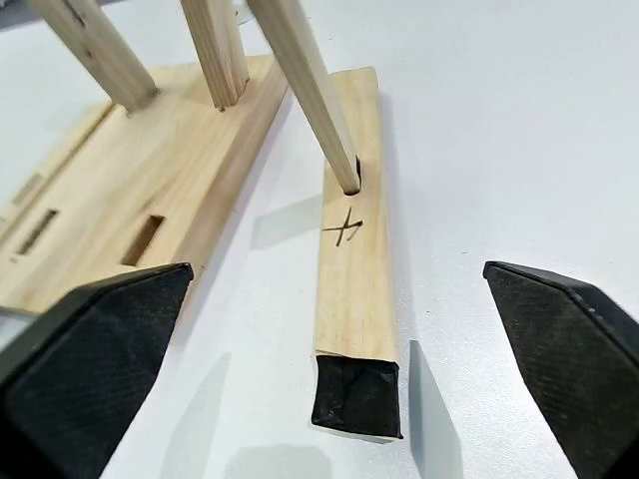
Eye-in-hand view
Which object has the greater depth, the spot at pixel (27, 298) or the spot at pixel (61, 33)?
=> The spot at pixel (61, 33)
How far into the scene is the spot at pixel (371, 200), counting from the camera?
=> 6.3 inches
How far is the spot at pixel (73, 151) from where the picture was taken?
=> 9.7 inches
Compare the spot at pixel (446, 250) with the spot at pixel (239, 230): which one is closer to the camera?
=> The spot at pixel (446, 250)
